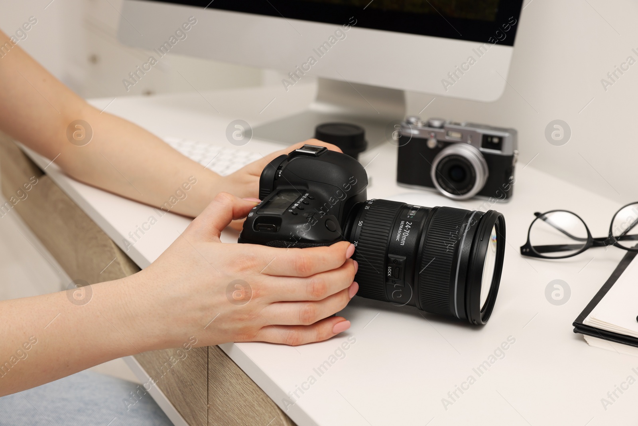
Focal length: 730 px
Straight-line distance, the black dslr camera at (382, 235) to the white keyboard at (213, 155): 32.1 cm.
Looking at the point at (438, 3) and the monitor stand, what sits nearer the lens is the point at (438, 3).
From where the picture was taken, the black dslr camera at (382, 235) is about 55.4 cm away.
